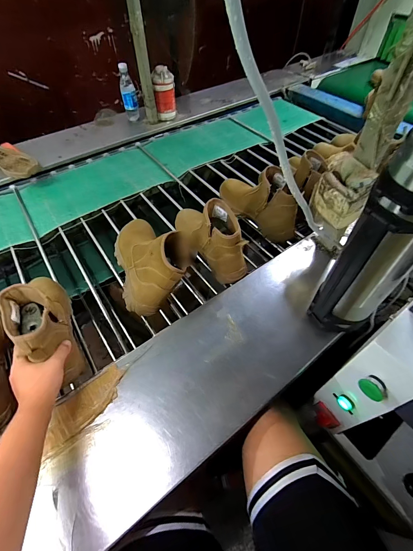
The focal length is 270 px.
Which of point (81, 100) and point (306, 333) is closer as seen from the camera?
point (306, 333)

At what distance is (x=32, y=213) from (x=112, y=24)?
6.044ft

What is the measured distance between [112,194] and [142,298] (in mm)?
485

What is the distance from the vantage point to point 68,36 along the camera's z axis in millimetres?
1810

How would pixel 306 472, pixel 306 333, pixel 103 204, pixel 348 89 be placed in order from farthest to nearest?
pixel 348 89 → pixel 103 204 → pixel 306 333 → pixel 306 472

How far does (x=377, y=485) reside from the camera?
2.080ft

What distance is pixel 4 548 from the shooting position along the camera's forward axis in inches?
11.71

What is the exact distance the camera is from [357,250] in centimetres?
39.7

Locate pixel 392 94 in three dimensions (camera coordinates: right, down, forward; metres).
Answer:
(0.307, -0.299, 0.422)

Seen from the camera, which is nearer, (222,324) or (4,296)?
(4,296)

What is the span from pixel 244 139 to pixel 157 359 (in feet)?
3.257

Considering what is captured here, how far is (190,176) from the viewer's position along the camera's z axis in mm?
973

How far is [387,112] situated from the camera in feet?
1.446

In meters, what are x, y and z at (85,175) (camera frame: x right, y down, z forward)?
(-0.441, -0.367, 0.985)

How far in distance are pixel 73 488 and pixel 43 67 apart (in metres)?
2.448

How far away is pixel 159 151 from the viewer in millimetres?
1066

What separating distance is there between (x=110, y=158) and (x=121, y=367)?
82.4 centimetres

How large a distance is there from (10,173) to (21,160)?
68mm

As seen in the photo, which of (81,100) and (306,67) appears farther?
(81,100)

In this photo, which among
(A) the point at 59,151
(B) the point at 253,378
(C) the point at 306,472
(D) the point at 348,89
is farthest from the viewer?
(D) the point at 348,89

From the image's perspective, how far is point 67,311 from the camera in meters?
0.621

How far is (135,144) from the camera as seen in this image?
43.52 inches

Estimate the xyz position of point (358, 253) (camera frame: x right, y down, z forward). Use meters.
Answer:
(0.229, -0.034, 0.399)
